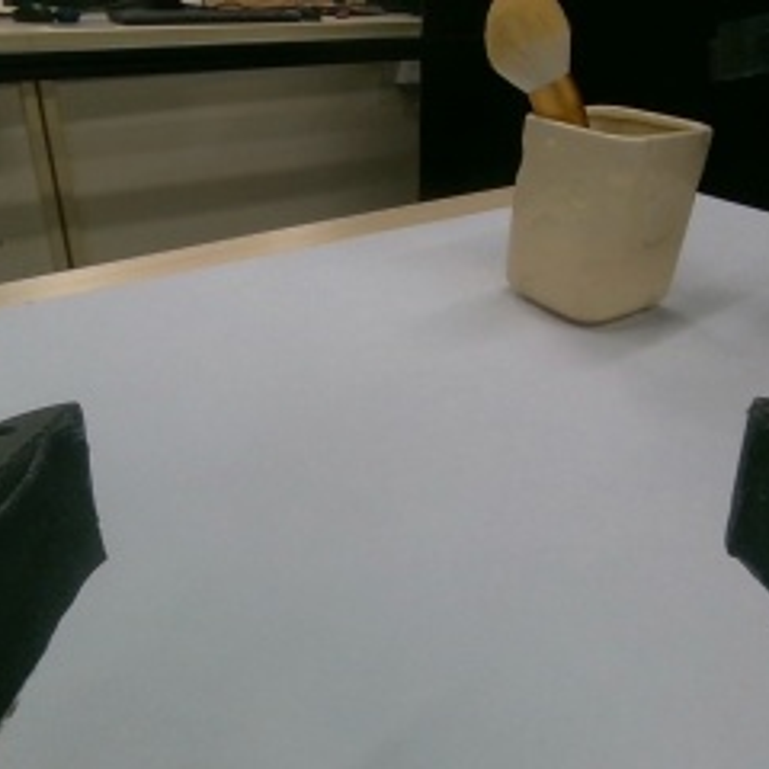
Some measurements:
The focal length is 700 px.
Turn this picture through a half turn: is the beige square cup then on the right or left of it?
left

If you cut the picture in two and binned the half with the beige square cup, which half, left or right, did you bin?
right

